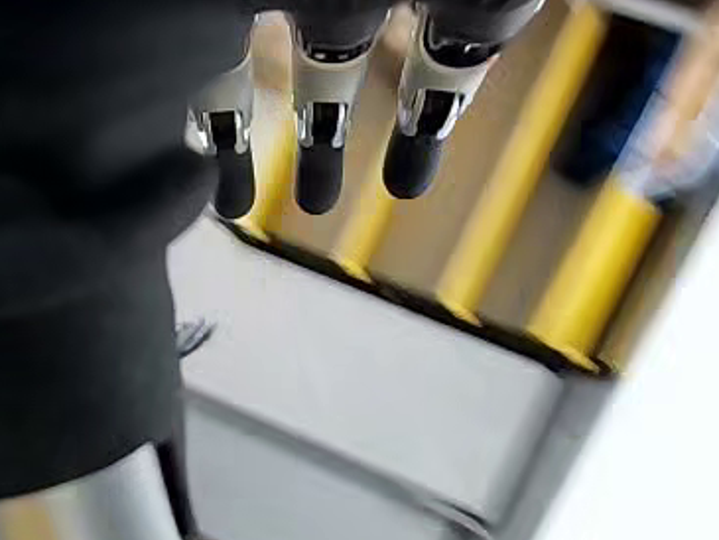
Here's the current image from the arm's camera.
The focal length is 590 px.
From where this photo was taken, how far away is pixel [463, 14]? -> Approx. 90 millimeters
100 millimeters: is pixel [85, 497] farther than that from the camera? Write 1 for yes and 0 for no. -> 0
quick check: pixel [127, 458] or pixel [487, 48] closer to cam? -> Pixel [127, 458]
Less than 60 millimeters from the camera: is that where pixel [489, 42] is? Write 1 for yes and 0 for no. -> 0
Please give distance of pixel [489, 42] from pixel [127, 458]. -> Approx. 94 millimeters
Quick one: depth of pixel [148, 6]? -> Approx. 55 millimeters
